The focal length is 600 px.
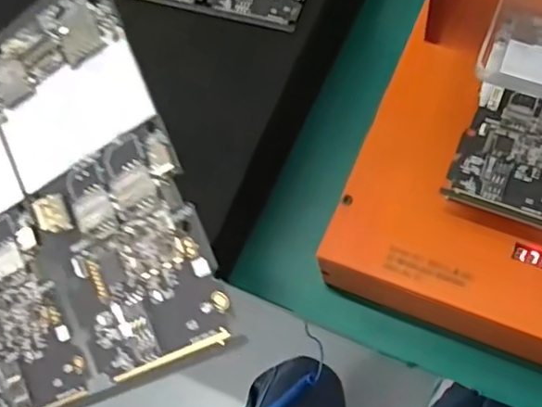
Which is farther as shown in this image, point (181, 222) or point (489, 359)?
point (489, 359)

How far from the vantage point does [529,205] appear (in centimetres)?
32.6

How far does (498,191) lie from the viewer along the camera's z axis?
0.33m

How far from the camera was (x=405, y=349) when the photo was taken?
0.39 meters

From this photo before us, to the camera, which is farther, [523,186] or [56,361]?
[523,186]

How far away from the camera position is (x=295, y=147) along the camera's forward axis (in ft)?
1.56

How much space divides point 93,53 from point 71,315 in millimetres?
96

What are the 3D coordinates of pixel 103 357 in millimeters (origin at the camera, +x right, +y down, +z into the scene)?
(-61, 57, 226)

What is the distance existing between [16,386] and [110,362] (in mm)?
51

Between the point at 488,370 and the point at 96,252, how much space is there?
269mm

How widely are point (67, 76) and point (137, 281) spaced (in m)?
0.08

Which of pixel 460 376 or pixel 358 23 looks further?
pixel 358 23

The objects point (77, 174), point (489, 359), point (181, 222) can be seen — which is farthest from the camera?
point (489, 359)

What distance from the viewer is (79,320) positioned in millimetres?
230

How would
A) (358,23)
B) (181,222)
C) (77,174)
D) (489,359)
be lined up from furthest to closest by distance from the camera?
(358,23) > (489,359) > (77,174) > (181,222)

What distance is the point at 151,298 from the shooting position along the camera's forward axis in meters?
0.21

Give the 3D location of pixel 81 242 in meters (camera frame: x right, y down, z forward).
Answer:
(-0.068, 0.014, 0.226)

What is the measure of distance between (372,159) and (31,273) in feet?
0.71

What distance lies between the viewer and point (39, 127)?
23.4 centimetres

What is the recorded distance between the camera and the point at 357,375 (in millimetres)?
1060

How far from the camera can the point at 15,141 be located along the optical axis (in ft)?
0.79

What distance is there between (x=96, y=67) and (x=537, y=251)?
259 mm

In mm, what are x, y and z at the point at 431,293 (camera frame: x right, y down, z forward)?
(95, 53, 345)
